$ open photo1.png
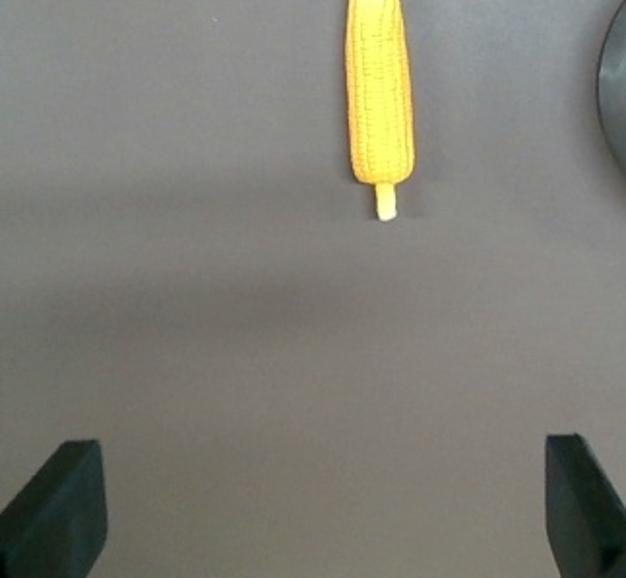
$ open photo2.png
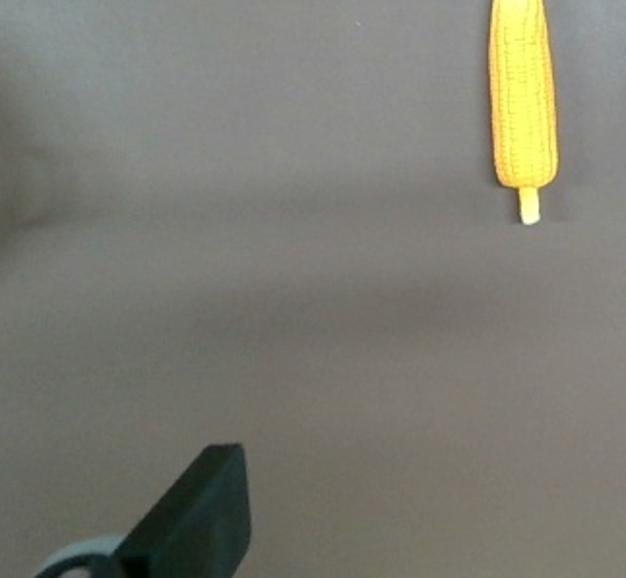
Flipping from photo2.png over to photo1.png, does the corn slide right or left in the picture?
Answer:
Left.
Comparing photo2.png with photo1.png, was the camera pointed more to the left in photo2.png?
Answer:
Yes.
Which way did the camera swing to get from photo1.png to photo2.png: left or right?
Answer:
Left.
